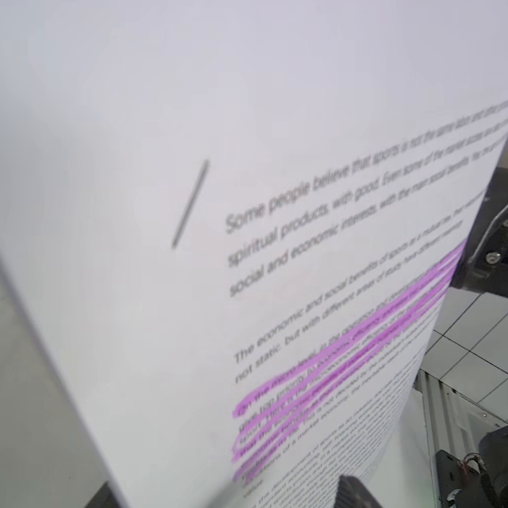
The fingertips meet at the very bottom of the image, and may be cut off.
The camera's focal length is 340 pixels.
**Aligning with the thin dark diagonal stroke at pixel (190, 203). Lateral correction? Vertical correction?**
Left by 5 millimetres, up by 77 millimetres

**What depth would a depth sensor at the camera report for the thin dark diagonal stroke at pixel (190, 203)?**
50 millimetres

